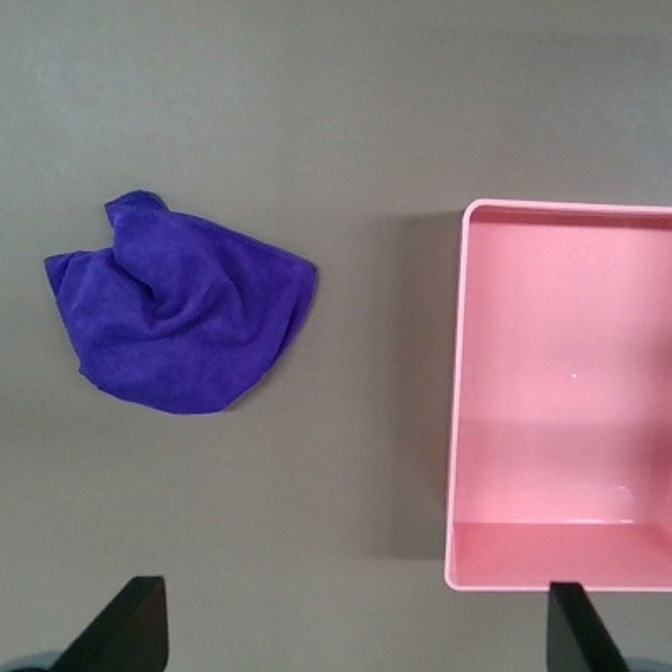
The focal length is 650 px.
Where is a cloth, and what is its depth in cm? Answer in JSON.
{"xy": [180, 314], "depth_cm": 54.5}
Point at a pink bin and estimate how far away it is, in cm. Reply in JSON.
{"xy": [612, 322], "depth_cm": 59.2}
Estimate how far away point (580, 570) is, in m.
0.567
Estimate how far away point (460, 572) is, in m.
0.559
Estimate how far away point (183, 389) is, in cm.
56.3
